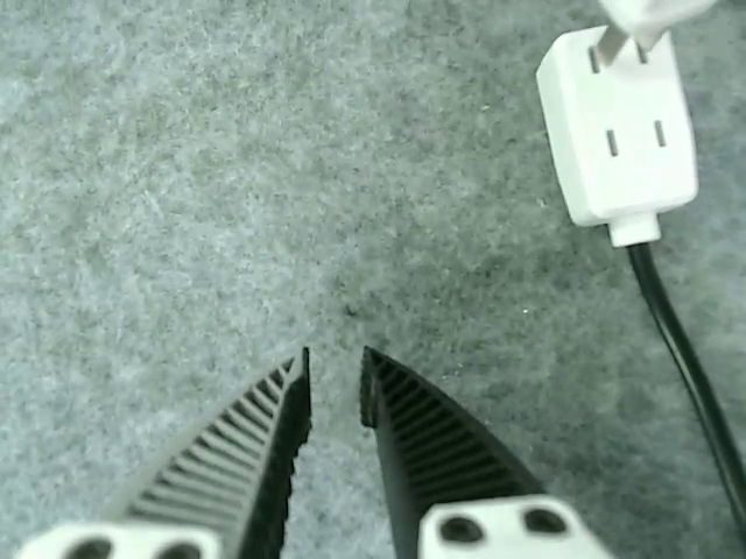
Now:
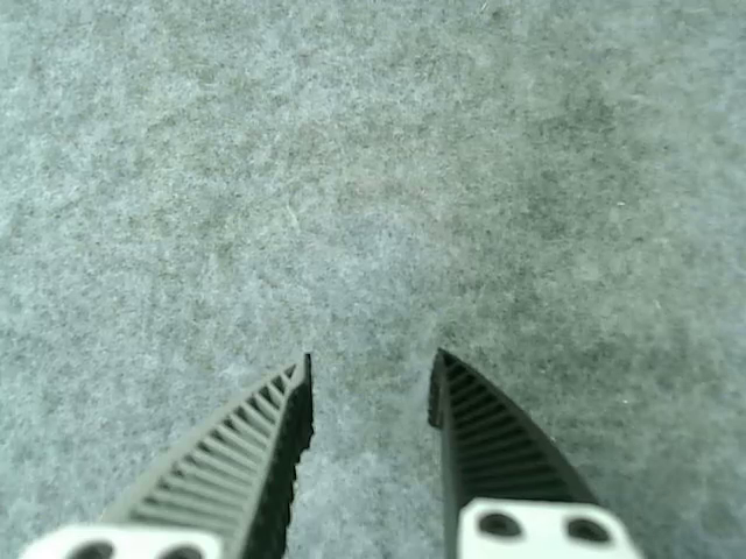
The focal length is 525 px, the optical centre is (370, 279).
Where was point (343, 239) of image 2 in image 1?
[211, 214]
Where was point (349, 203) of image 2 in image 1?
[209, 174]
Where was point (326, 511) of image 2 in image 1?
hidden
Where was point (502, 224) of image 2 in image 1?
[370, 159]
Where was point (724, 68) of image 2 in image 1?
out of view
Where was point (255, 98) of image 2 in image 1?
[90, 86]
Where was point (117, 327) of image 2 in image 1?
[8, 358]
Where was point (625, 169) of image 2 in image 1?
[484, 70]
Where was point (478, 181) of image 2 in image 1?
[336, 119]
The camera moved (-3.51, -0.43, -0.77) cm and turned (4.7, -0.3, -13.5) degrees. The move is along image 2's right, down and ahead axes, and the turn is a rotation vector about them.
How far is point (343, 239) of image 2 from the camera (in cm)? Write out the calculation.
In image 1: (211, 214)
Lens distortion: small
With the camera's turn undone = (211, 214) rotated by (-4.7, 0.3, 13.5) degrees = (230, 223)
Parallax in x = 230 - 343 = -113 px
Pixels from centre = 230 - 370 = -140 px
Depth = (focal length * move right - pixels from centre * move ahead) / parallax = (525 * (-3.51) - (-140) * (-0.77)) / (-113) = (-1842.75 - 107.8) / (-113) = -1950.55 / (-113) = 17.3 cm
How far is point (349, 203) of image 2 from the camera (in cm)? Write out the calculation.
In image 1: (209, 174)
Lens distortion: small
With the camera's turn undone = (209, 174) rotated by (-4.7, 0.3, 13.5) degrees = (238, 184)
Parallax in x = 238 - 349 = -111 px
Pixels from centre = 238 - 370 = -132 px
Depth = (focal length * move right - pixels from centre * move ahead) / parallax = (525 * (-3.51) - (-132) * (-0.77)) / (-111) = (-1842.75 - 101.64) / (-111) = -1944.39 / (-111) = 17.5 cm
